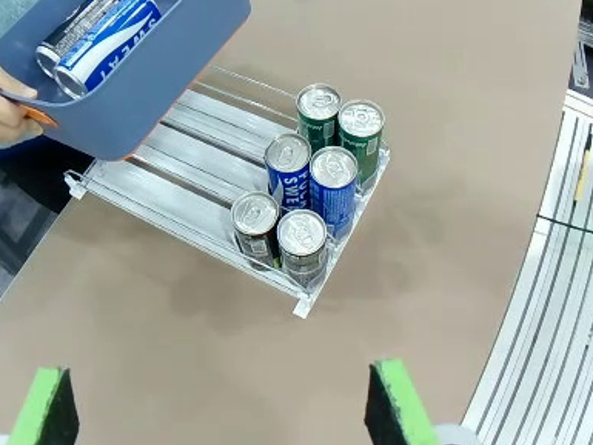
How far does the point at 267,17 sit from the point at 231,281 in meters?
0.459

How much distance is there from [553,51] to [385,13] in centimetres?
29.5

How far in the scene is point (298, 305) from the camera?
65.9 cm

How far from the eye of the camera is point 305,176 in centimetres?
60.4

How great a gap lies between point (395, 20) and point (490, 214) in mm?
369

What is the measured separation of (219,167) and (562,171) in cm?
59.1

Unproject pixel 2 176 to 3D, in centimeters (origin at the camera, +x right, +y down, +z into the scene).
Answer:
(-84.0, -13.0, 142.8)

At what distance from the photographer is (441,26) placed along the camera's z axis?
0.861 meters

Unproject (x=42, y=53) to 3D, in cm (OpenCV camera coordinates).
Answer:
(-27.2, -18.4, 53.6)

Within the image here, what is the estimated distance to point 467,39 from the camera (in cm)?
84.8

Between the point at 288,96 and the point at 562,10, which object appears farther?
the point at 562,10

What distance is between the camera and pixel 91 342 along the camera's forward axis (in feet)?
2.143

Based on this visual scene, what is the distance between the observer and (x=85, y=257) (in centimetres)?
70.4

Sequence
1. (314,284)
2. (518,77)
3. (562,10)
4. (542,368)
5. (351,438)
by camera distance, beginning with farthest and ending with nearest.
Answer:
(562,10) → (518,77) → (542,368) → (314,284) → (351,438)

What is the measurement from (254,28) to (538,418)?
748 mm

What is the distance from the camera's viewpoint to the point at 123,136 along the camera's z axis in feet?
1.657

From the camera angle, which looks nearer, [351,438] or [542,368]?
[351,438]

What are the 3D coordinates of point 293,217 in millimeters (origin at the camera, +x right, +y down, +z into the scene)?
(-3, -5, 579)

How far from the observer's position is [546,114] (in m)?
0.782

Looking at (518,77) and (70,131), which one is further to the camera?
(518,77)

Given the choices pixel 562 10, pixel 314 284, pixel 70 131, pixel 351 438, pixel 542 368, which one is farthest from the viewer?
pixel 562 10

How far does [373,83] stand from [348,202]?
27.4cm

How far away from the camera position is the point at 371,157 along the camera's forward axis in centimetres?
65.9
